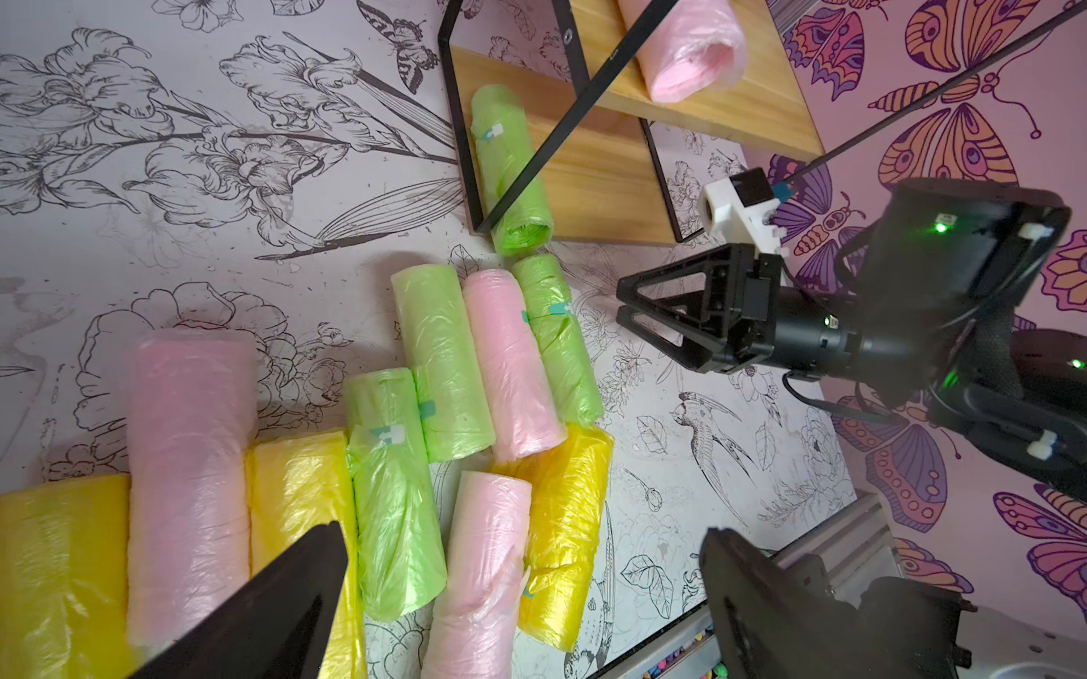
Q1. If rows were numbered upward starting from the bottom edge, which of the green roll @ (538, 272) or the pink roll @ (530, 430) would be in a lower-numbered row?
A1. The pink roll.

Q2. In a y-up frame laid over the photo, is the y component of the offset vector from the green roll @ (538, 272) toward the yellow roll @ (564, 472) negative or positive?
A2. Negative.

